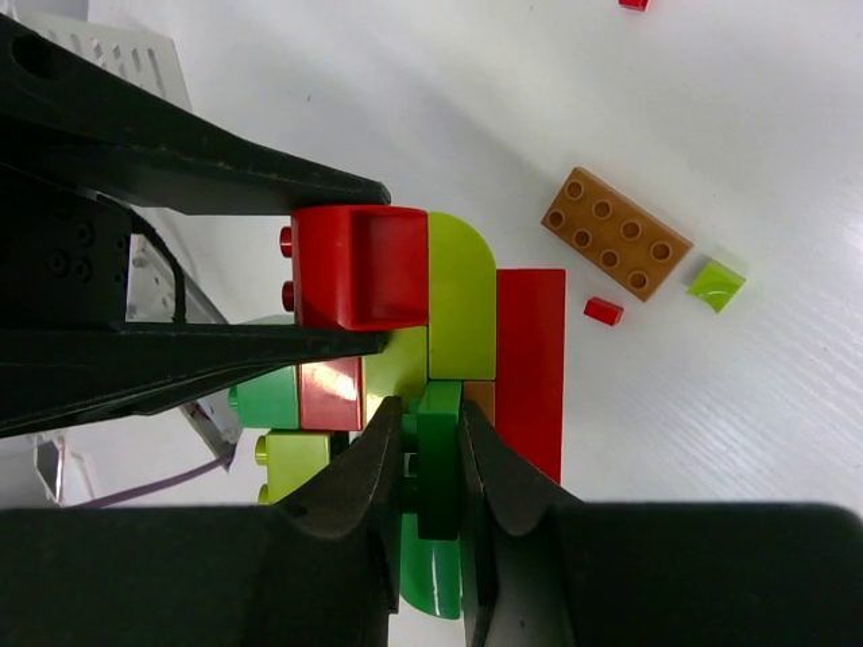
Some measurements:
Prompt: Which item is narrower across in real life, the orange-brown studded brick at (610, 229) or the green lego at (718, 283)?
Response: The green lego

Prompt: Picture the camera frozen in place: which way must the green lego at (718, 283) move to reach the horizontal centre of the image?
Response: Left

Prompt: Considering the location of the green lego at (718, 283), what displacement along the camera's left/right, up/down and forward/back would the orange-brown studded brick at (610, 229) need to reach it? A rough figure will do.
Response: Right by 4 centimetres, then down by 3 centimetres, then back by 2 centimetres

